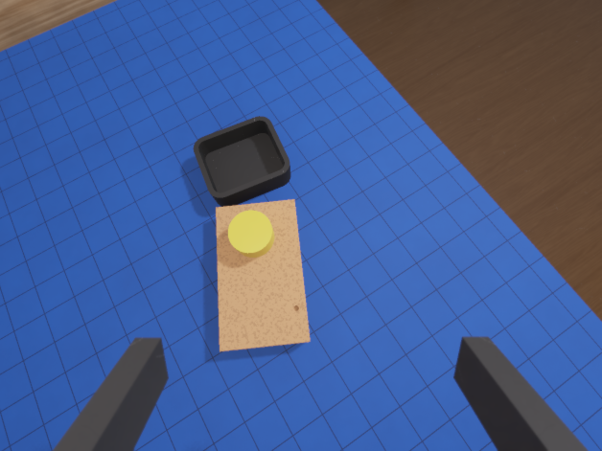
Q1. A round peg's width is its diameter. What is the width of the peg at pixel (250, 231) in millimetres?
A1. 36

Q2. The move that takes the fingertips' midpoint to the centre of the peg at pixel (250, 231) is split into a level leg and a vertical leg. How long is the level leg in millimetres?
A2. 89

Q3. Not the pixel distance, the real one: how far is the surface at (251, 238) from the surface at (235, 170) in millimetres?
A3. 93

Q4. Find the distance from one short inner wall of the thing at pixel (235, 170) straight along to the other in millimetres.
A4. 70

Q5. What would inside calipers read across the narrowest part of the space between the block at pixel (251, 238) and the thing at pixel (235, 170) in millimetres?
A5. 7

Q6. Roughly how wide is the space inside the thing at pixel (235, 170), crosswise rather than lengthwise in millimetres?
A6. 58

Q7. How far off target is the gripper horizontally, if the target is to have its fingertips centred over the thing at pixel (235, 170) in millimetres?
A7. 167

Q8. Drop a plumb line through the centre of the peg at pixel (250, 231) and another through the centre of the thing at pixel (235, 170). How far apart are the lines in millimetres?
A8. 81

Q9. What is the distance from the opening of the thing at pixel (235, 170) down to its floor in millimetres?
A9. 22

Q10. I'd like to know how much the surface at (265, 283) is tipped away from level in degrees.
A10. 0

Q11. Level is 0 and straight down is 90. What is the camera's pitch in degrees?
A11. 74

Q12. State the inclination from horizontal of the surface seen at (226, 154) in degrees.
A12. 0

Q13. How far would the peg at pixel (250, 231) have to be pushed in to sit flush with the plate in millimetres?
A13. 21

